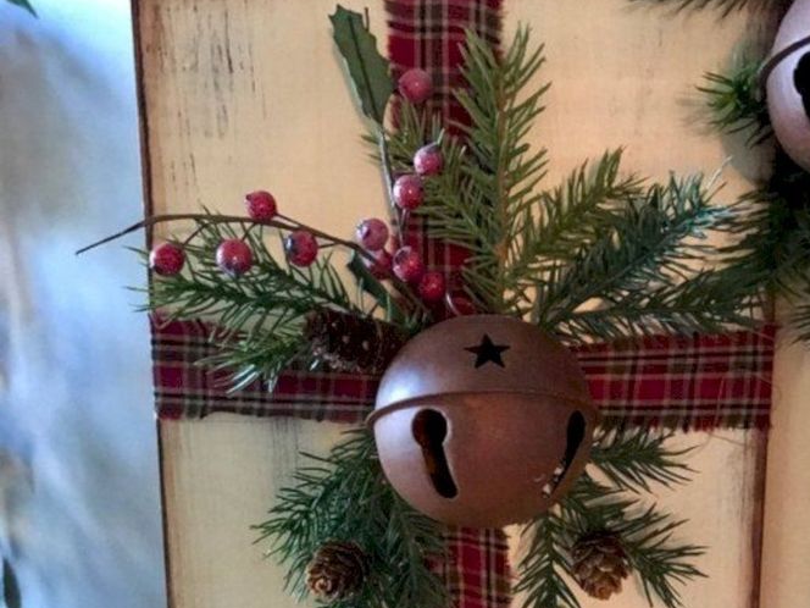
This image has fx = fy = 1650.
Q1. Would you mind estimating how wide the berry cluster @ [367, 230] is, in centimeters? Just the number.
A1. 12.7

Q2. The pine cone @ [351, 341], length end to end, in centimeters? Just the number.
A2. 3.9

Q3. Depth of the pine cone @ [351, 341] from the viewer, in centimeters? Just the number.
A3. 69.2

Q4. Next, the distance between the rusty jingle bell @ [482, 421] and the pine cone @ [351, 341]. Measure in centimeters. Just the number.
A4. 8.4

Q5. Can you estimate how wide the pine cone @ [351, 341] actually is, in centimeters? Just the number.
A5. 2.5

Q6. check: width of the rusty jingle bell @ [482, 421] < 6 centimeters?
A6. no

